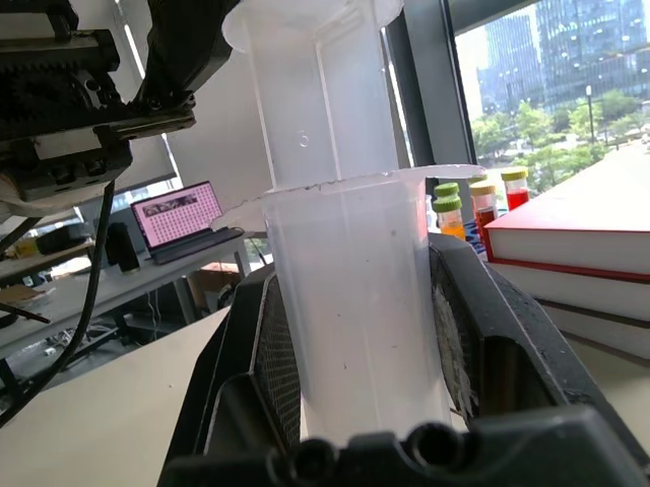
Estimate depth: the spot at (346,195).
7.4 cm
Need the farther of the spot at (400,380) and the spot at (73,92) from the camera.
the spot at (73,92)
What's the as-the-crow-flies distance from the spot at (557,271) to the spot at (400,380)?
28.7 cm
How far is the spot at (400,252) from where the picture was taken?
7.8 cm
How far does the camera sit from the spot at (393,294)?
8.0 cm
